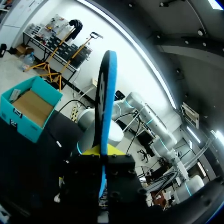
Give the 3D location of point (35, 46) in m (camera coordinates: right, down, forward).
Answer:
(-2.689, -2.384, 2.103)

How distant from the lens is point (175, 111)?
4987 mm

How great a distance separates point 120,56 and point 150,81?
5.332ft

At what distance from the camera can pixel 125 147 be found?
3.241 m

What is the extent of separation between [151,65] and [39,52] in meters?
4.029

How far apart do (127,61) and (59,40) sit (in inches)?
91.71

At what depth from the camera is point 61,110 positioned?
6.810 feet

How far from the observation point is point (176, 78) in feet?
11.587

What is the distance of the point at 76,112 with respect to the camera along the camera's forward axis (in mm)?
2447

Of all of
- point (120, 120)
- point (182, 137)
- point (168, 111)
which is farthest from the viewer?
point (182, 137)

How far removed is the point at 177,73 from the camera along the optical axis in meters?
3.404

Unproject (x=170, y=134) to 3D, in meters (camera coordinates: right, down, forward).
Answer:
(0.394, 0.152, 0.568)

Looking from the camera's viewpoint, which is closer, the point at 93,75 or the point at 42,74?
the point at 42,74

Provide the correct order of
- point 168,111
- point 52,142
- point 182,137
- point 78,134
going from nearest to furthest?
point 52,142 < point 78,134 < point 168,111 < point 182,137

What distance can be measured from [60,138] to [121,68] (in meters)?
3.227

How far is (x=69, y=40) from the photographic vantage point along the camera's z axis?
6.360 feet

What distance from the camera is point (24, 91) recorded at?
0.489m

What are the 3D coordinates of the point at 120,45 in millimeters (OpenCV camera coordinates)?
(329, -2224, 2759)

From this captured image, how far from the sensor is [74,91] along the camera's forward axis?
3.270 meters

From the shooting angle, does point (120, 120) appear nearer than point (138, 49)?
No

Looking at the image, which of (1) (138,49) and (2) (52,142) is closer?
(2) (52,142)

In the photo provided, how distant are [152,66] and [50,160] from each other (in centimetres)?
364.7

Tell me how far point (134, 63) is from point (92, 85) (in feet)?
5.572
